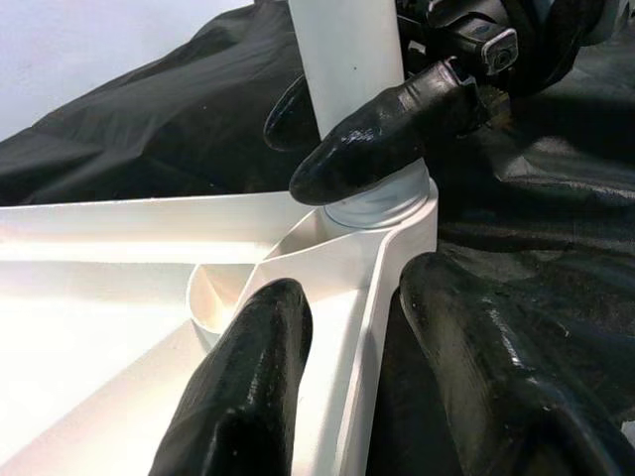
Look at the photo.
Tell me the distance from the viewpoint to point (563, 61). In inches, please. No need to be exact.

About 6 inches

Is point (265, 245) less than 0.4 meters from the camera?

Yes

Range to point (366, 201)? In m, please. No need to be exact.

About 0.16 meters

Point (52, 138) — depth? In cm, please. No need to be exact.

About 40 centimeters

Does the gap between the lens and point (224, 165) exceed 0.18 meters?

Yes

